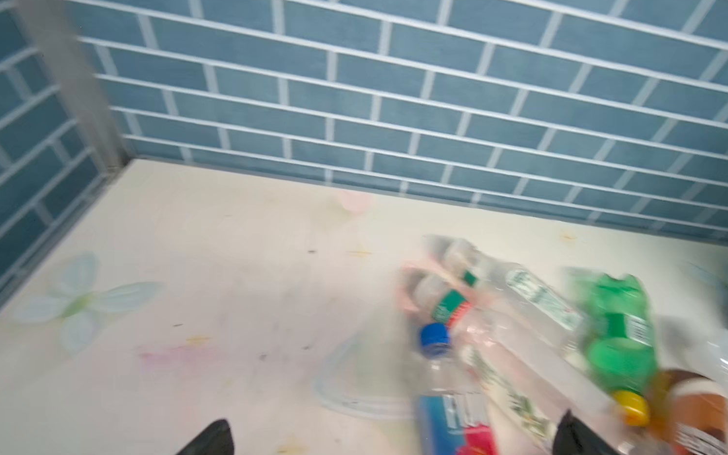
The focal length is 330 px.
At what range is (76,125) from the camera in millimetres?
472

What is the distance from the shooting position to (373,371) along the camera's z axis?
32.7 cm

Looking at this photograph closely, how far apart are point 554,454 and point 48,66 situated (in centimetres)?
59.1

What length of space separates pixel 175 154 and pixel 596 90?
2.001ft

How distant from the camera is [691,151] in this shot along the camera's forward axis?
0.456 metres

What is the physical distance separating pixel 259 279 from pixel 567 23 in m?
0.450

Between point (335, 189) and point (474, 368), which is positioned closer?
point (474, 368)

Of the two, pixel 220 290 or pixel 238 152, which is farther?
pixel 238 152

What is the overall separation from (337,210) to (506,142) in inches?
10.50

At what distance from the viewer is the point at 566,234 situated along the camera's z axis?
49.5cm

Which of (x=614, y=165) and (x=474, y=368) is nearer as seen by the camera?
(x=474, y=368)

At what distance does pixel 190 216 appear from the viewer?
1.451 ft

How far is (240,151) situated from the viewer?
1.732ft

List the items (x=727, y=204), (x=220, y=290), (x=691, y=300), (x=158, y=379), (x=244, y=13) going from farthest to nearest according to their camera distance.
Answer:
(x=727, y=204)
(x=691, y=300)
(x=244, y=13)
(x=220, y=290)
(x=158, y=379)

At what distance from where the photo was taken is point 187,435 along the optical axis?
27.9 centimetres

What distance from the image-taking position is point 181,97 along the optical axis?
0.476m

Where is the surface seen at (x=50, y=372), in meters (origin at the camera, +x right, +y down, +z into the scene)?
(-0.272, 0.119, 0.306)

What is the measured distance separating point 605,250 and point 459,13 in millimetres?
391

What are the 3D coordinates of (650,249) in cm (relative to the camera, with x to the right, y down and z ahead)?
(47.1, 3.5, 49.6)

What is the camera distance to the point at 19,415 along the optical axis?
283 mm

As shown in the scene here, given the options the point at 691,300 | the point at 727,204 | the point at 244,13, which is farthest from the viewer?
the point at 727,204

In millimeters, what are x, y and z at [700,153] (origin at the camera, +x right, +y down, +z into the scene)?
(507, -104, 455)

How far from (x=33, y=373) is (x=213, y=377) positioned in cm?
14.8
